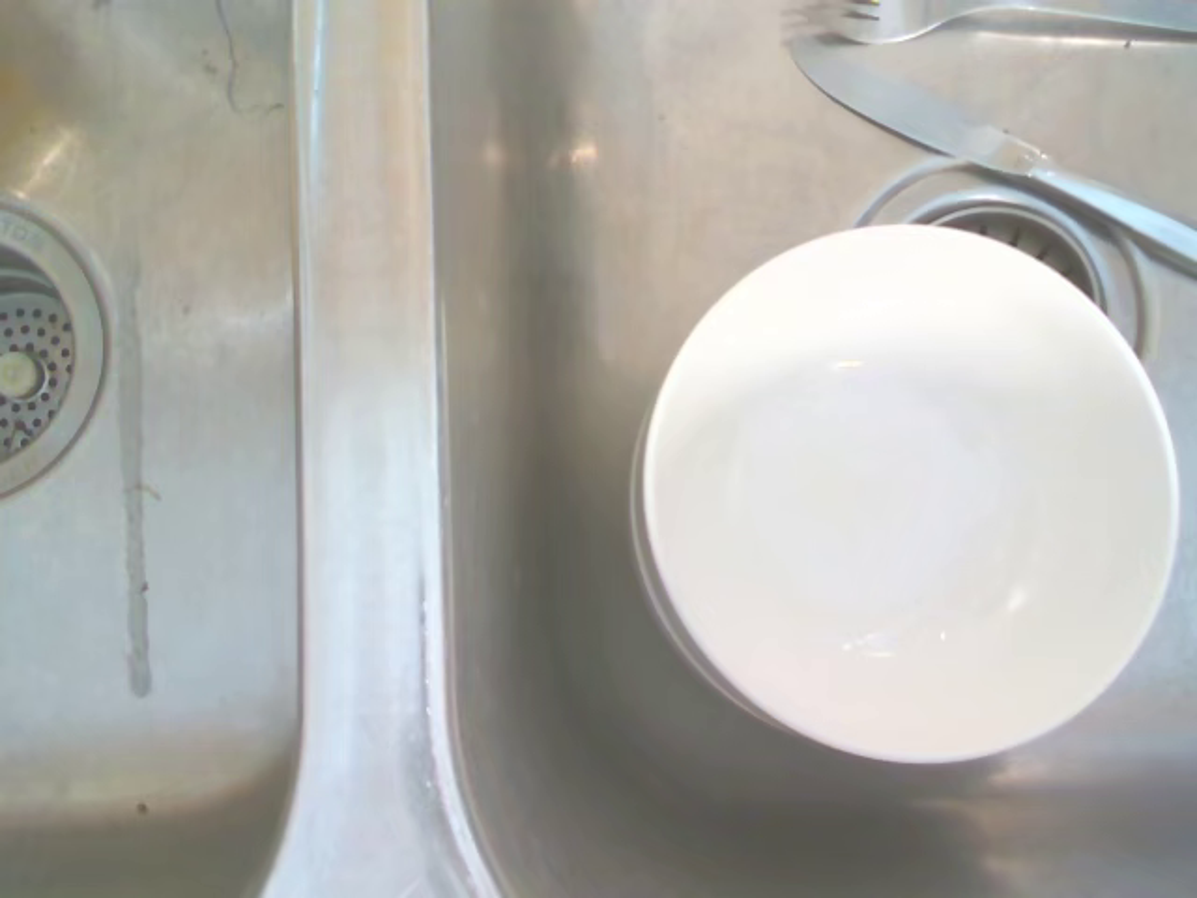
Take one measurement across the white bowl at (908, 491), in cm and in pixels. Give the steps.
True size: about 15.8 cm
Edge pixels: (827, 745), (995, 241)
Size in the image = sqrt((995 - 827)^2 + (745 - 241)^2) = 531 px
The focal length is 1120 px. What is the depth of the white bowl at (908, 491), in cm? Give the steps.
Depth = focal length * true size / size in the image = 1120 * 15.8 / 531 = 33.3 cm
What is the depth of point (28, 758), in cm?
42.2
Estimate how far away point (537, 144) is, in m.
0.433
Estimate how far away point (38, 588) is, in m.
0.427
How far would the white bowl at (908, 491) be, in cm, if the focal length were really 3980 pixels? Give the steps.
Depth = focal length * true size / size in the image = 3980 * 15.8 / 531 = 118.4 cm
